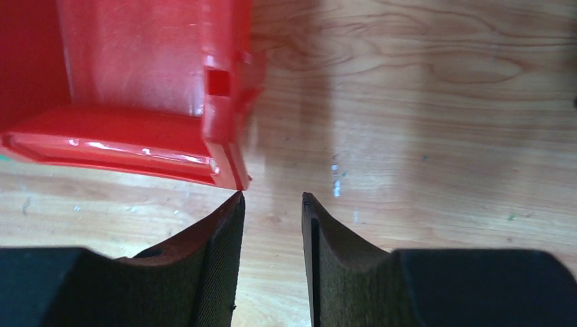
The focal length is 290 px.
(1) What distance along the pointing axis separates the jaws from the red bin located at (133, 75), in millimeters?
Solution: About 57 mm, forward only.
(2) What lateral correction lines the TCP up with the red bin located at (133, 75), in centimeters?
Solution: Close to 7.8 cm left.
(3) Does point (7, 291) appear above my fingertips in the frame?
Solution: No.
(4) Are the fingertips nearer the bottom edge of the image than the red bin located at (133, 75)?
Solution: Yes.
